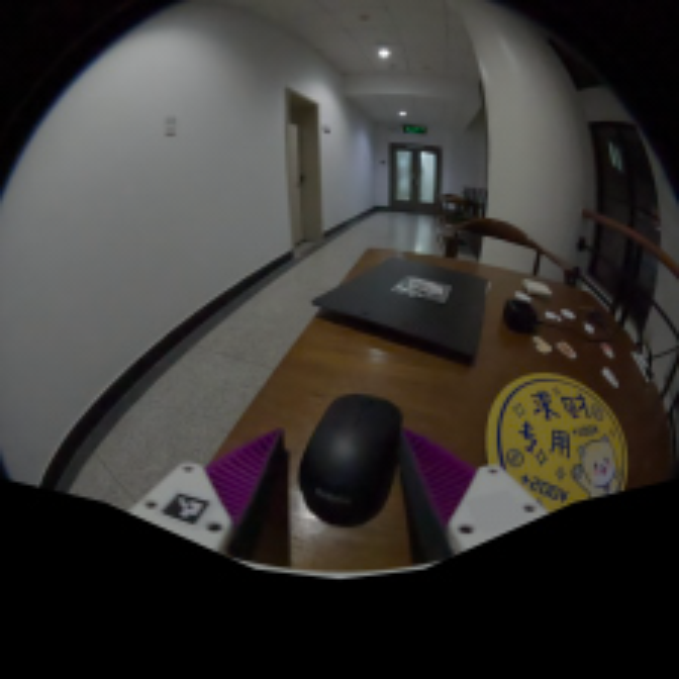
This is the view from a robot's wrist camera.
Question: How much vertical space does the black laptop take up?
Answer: 2.0 cm

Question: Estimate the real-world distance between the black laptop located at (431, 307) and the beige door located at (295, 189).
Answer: 334.0 cm

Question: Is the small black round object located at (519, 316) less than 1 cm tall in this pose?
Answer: Nope

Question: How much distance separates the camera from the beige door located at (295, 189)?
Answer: 302.2 cm

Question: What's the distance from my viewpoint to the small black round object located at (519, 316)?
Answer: 32.4 cm

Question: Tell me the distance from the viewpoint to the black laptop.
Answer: 36.1 cm

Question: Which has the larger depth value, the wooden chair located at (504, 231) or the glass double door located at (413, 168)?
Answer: The glass double door

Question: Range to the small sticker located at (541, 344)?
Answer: 30.5 cm

